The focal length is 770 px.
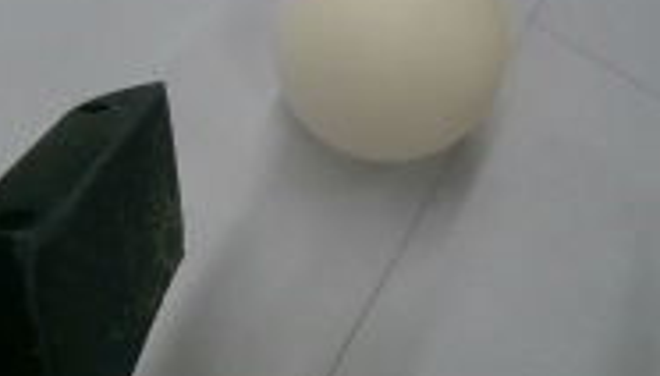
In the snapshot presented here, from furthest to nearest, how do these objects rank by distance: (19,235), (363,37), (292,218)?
(292,218) > (363,37) > (19,235)

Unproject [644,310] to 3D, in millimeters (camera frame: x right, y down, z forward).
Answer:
(60, 24, 143)

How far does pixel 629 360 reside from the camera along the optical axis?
0.453ft

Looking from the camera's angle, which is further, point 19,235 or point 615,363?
point 615,363

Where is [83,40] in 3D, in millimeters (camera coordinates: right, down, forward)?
(-46, -28, 149)

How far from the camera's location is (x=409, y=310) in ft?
0.446

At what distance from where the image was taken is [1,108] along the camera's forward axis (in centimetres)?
14.1

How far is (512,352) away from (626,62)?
0.074 m

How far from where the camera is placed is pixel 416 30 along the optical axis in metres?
0.117

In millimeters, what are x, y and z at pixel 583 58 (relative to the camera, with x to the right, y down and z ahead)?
(56, -28, 166)

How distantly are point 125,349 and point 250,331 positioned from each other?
0.130 ft

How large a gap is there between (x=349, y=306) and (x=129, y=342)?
49 mm

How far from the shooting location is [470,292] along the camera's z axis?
139 millimetres

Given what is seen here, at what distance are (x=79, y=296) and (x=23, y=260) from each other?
0.010 metres

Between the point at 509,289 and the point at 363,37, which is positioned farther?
the point at 509,289

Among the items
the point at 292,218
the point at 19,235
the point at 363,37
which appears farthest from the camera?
the point at 292,218

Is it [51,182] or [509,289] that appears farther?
[509,289]

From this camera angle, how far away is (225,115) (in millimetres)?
147

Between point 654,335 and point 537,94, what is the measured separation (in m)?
0.054

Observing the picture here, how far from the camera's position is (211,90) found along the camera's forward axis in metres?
0.149

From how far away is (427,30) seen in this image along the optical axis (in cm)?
11.8

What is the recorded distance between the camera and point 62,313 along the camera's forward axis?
3.06 inches
